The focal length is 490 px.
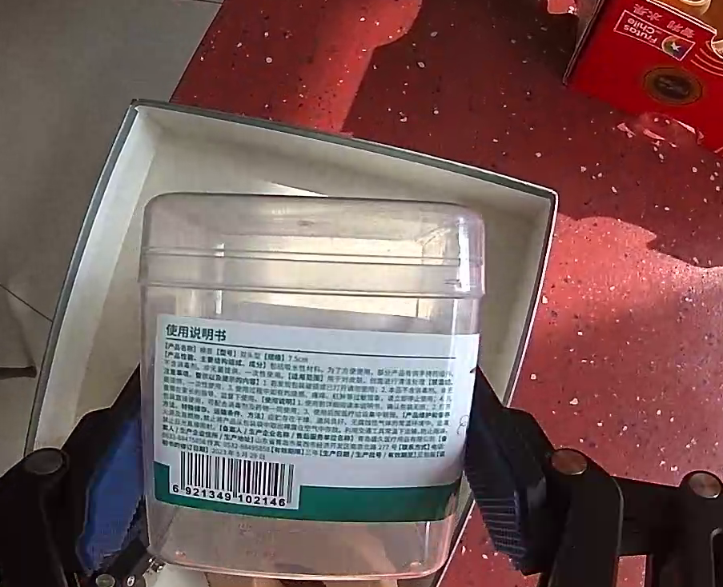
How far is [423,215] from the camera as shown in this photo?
8.9cm

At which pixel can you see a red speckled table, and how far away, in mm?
[662,329], 215 mm

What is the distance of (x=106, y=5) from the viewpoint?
2.950ft

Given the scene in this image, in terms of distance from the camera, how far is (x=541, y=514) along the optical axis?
0.073 metres

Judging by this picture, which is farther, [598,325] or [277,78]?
[277,78]

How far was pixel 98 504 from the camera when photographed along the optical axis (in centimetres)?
6.8

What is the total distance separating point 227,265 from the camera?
0.086m

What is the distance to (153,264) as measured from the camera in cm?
8.5

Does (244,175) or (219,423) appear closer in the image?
(219,423)

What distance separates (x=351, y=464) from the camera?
3.38 inches

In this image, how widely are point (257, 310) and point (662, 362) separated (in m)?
0.216

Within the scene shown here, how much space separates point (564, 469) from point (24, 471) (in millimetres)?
92

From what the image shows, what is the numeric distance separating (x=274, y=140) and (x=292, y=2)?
0.104m

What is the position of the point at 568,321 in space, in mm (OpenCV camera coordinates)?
(99, 15, 221)

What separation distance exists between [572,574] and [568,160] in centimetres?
21.4

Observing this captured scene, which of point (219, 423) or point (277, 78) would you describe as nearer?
point (219, 423)

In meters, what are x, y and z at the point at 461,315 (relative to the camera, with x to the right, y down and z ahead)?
(0.018, 0.004, 0.090)

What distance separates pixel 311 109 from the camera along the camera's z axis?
0.244 meters

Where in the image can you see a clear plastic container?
[311,376]
